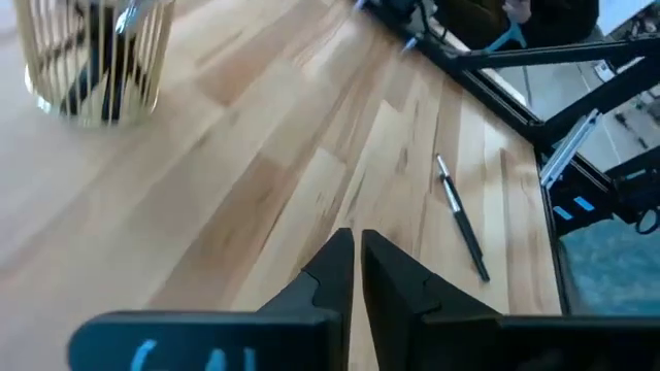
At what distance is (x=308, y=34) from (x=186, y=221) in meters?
0.301

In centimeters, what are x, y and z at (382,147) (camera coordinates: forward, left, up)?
(38.5, -5.7, 4.7)

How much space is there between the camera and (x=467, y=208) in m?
0.413

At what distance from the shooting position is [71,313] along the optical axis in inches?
6.87

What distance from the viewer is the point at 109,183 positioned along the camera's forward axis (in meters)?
0.216

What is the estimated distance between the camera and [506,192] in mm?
485

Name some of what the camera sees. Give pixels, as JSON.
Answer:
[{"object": "gold wire holder", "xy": [94, 56]}]

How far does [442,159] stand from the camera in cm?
44.0

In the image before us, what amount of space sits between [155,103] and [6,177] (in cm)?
10.1

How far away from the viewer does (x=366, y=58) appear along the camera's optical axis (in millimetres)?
470

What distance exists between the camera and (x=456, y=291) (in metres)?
0.067

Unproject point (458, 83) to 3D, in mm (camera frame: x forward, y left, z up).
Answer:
(594, -224, 187)

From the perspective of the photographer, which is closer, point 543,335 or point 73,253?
point 543,335

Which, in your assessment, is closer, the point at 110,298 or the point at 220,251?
the point at 110,298

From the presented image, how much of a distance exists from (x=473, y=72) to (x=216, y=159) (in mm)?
512

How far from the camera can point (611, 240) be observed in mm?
2027

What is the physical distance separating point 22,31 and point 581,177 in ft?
2.626

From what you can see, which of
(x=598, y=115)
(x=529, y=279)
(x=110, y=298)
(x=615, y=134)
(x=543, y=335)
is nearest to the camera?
(x=543, y=335)
